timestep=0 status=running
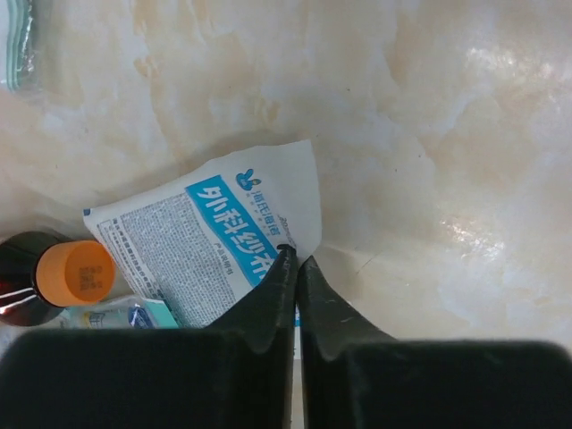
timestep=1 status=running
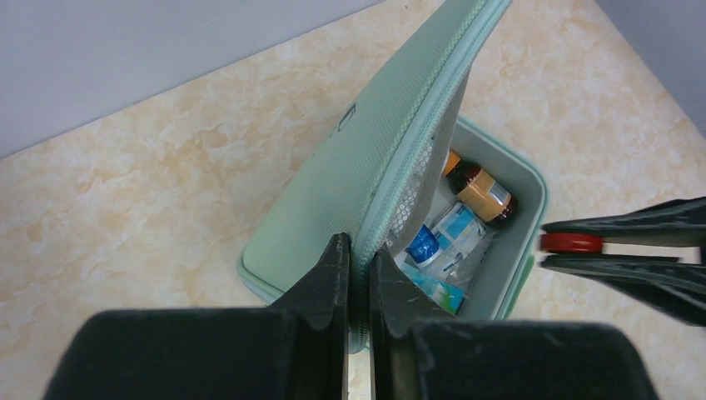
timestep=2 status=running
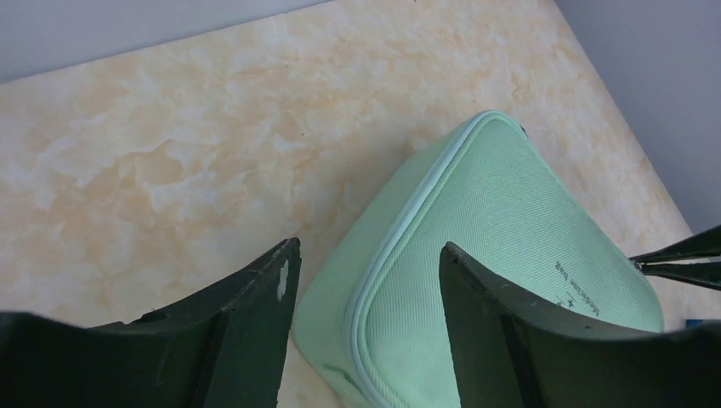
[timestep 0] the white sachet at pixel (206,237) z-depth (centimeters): 15
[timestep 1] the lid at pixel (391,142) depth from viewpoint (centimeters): 13
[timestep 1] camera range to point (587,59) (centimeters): 55
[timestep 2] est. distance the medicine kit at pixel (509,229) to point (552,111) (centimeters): 33
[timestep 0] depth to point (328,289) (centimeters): 11
